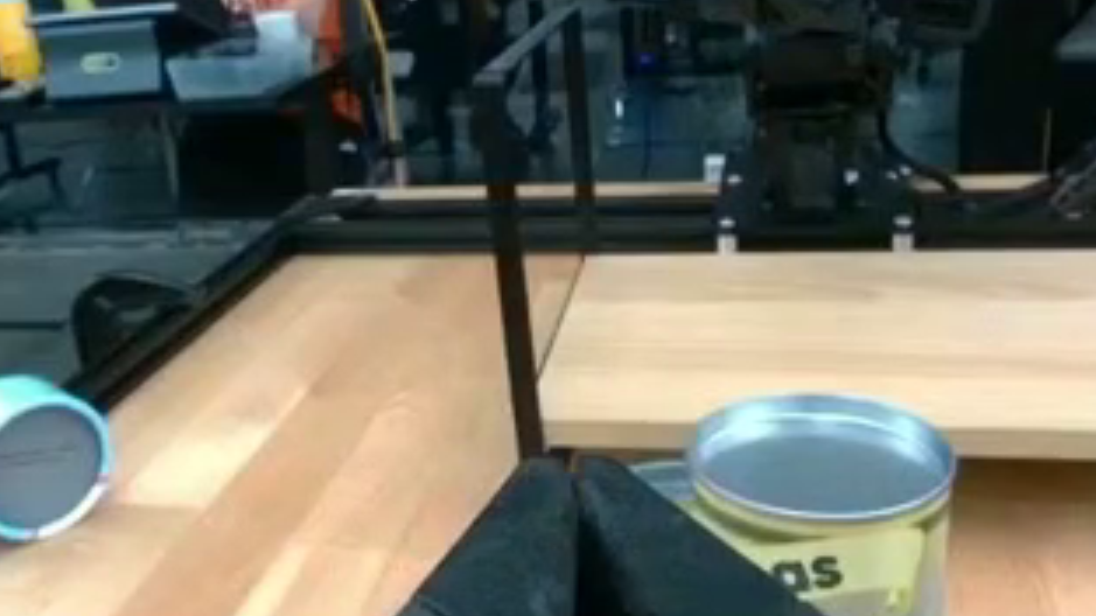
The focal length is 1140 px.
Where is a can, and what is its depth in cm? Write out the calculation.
Pixel: (821, 470)
Endpoints: (713, 415), (943, 562)
Apparent size = √((943 - 713)² + (562 - 415)²) = 273 px
Real size ≈ 6.9 cm
Depth = focal length · real size / apparent size = 1140 · 6.9 / 273 = 28.8 cm
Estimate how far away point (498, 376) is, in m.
0.597
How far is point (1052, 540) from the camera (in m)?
0.414
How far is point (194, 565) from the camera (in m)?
0.451
